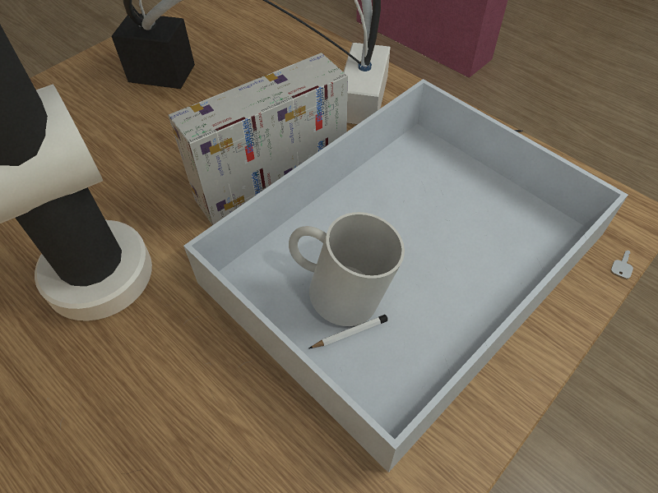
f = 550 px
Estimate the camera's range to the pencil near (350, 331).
It's roughly 59.4 cm from the lens.
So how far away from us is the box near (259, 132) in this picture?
Estimated at 62.5 cm.
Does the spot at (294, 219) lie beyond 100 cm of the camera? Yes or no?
no
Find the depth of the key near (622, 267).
It's about 64.8 cm away.
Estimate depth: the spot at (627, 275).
It's about 64.2 cm away.
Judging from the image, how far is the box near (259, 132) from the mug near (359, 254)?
It comes to 18.0 cm.
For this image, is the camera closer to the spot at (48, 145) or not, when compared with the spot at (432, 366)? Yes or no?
yes
